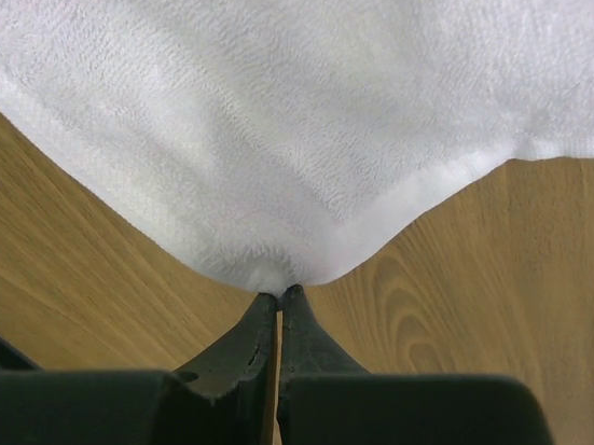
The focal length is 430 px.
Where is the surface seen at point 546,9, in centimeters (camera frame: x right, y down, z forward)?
(7.0, -6.0, 12.1)

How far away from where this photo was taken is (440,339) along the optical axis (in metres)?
0.218

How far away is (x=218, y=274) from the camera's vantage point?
0.479ft

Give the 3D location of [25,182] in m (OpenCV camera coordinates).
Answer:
(-0.101, -0.015, 0.157)

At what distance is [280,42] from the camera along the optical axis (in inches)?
5.02

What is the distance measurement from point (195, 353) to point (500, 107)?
178mm

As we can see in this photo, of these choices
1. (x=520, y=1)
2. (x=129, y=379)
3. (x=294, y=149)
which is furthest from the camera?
(x=294, y=149)

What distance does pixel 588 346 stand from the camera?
0.737 feet

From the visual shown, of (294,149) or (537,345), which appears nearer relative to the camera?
(294,149)

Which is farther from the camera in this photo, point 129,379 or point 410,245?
point 410,245

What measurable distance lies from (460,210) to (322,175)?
0.202 ft

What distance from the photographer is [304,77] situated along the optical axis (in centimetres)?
13.3

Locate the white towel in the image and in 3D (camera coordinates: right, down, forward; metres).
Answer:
(306, 117), at (0.003, -0.034, 0.141)

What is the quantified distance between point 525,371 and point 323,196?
0.174 m

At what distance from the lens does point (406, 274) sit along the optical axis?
19.0 centimetres

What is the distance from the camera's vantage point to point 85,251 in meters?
0.177

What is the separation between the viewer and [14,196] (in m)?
0.161

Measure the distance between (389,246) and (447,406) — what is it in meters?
0.151
